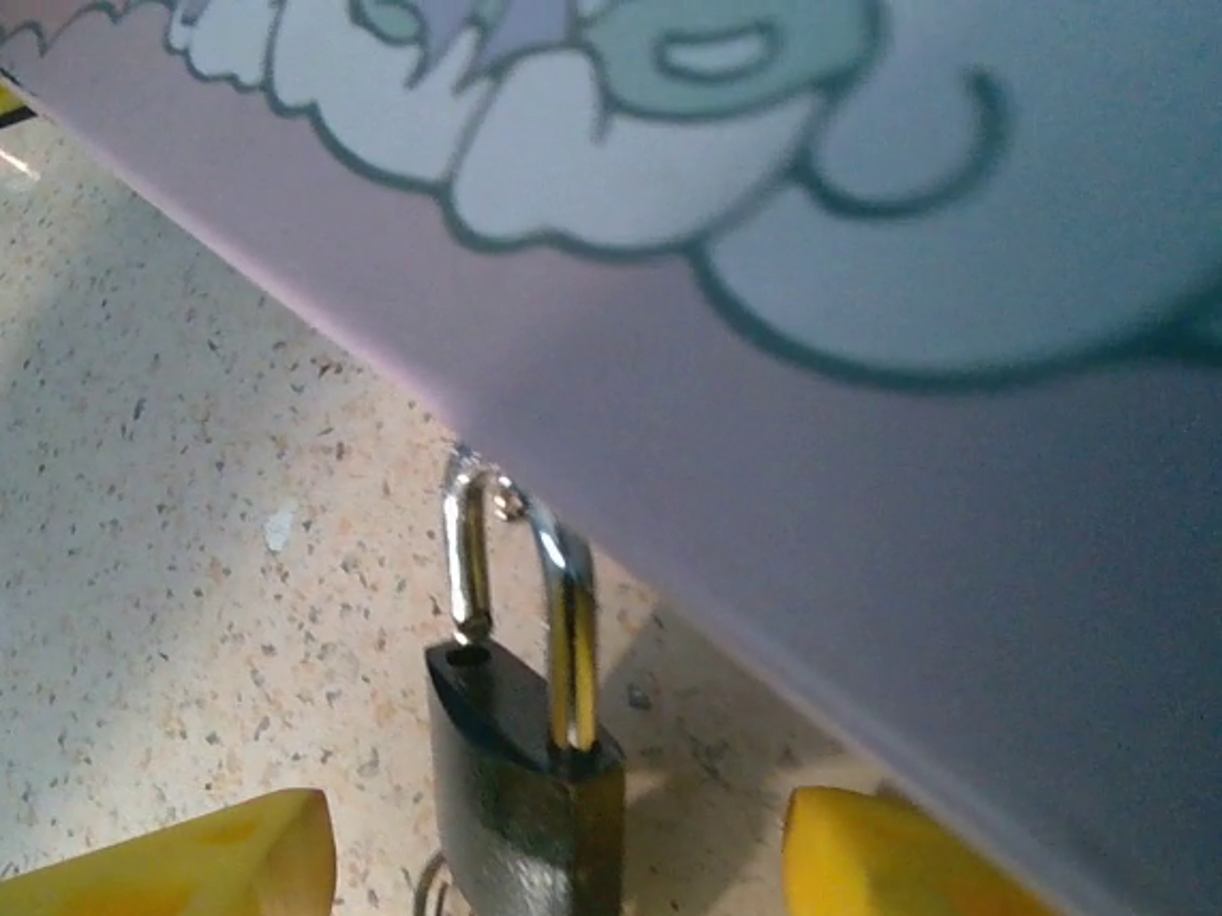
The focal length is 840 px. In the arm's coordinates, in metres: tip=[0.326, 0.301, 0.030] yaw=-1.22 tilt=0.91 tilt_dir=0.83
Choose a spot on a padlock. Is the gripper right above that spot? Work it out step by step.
Padlock: at (531, 831)
Going straight down, the gripper lands at: (557, 833)
Offset right in the image ≈ 0.002 m
Offset up in the image ≈ 0.000 m
Image right, in the arm's axes = (cos(yaw), sin(yaw)) = (cos(-1.22), sin(-1.22)) = (0.344, -0.939)
Image up, in the arm's axes = (-sin(yaw), cos(yaw)) = (0.939, 0.344)
Move = offset right * image right + offset up * image up = 0.002 * (0.344, -0.939) + 0.000 * (0.939, 0.344) = (0.001, -0.002) m
New position = tip + move = (0.326, 0.301) + (0.001, -0.002) = (0.327, 0.299) m
Length of the move = sqrt(0.001^2 + (-0.002)^2) = 0.002 m
Lined up (within 0.02 m)? 0.002 < 0.02, so yes
